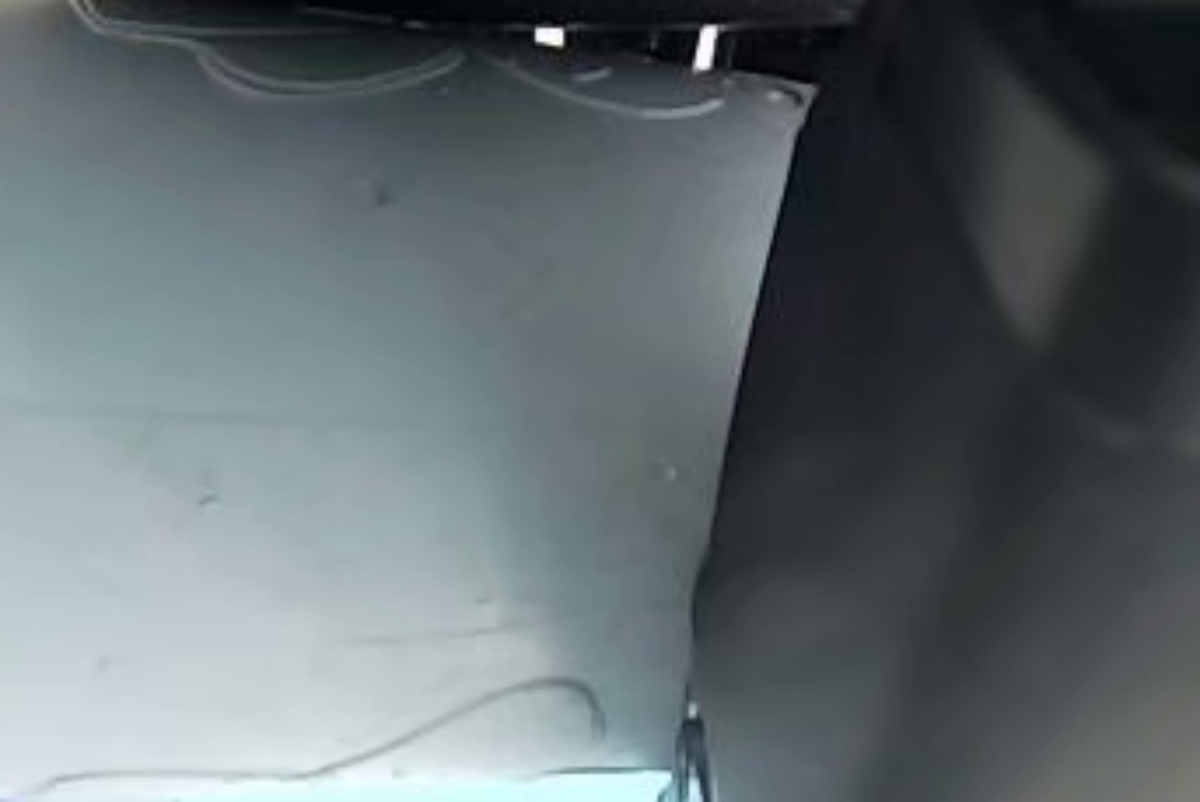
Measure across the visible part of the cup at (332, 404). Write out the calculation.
True span ≈ 5.2 cm
Opposite edges: (284, 775), (382, 33)
Span in the image = √((382 − 284)² + (775 − 33)²) = 748 px
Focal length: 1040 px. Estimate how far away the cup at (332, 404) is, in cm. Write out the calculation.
Distance = focal length × true span / span in the image = 1040 × 5.2 / 748 = 7.2 cm
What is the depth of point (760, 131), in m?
0.078
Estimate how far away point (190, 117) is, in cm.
7.0
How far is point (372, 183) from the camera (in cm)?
7.0
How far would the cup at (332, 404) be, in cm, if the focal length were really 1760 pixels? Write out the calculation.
Distance = focal length × true span / span in the image = 1760 × 5.2 / 748 = 12.2 cm
